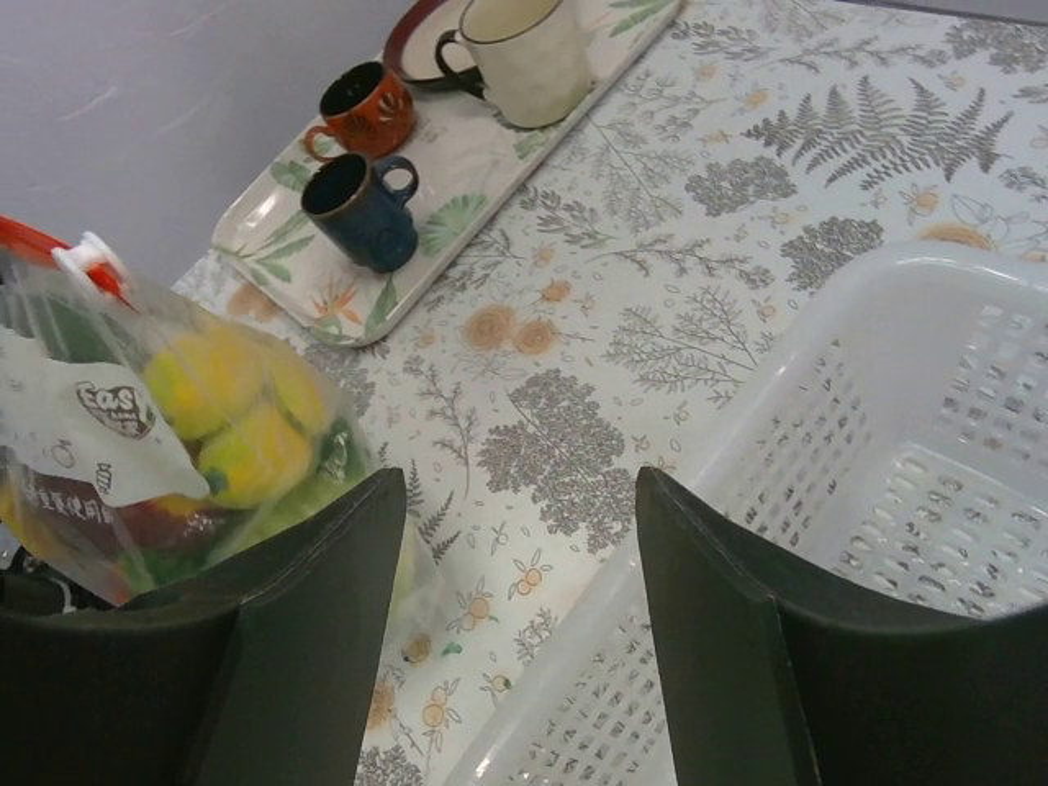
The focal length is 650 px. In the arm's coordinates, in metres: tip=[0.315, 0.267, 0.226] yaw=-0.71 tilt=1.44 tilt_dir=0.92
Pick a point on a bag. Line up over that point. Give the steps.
Bag: at (136, 454)
Where the gripper would land: (688, 651)
Error right in the image ≈ -0.140 m
Error up in the image ≈ 0.034 m
Image right, in the arm's axes = (cos(yaw), sin(yaw)) = (cos(-0.71), sin(-0.71)) = (0.758, -0.652)
Image up, in the arm's axes = (-sin(yaw), cos(yaw)) = (0.652, 0.758)
Move = error right * image right + error up * image up = -0.140 * (0.758, -0.652) + 0.034 * (0.652, 0.758) = (-0.084, 0.117) m
Target = tip + move = (0.315, 0.267) + (-0.084, 0.117) = (0.231, 0.384) m
Distance to move = sqrt((-0.084)^2 + 0.117^2) = 0.144 m
Lined up before the move (within 0.02 m)? 0.144 >= 0.02, so no
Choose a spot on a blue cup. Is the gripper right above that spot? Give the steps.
Blue cup: at (347, 197)
Where the gripper would land: (688, 651)
Error right in the image ≈ -0.211 m
Error up in the image ≈ 0.342 m
Image right, in the arm's axes = (cos(yaw), sin(yaw)) = (cos(-0.71), sin(-0.71)) = (0.758, -0.652)
Image up, in the arm's axes = (-sin(yaw), cos(yaw)) = (0.652, 0.758)
Move = error right * image right + error up * image up = -0.211 * (0.758, -0.652) + 0.342 * (0.652, 0.758) = (0.063, 0.397) m
Target = tip + move = (0.315, 0.267) + (0.063, 0.397) = (0.378, 0.664) m
Distance to move = sqrt(0.063^2 + 0.397^2) = 0.402 m
Lined up (within 0.02 m)? 0.402 >= 0.02, so no
